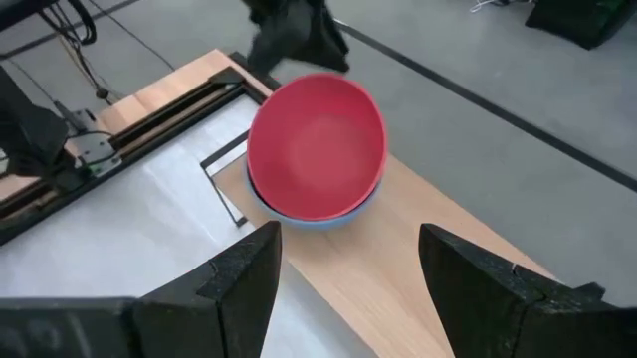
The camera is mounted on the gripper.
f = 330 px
Question: What's the distance to the bowl located at x=317, y=137 from the camera position, in inches?
Answer: 14.3

Question: Tell me the sideways offset of the bowl located at x=317, y=137 relative to the end effector. Report lengths in inches.
Answer: 0.7 to the left

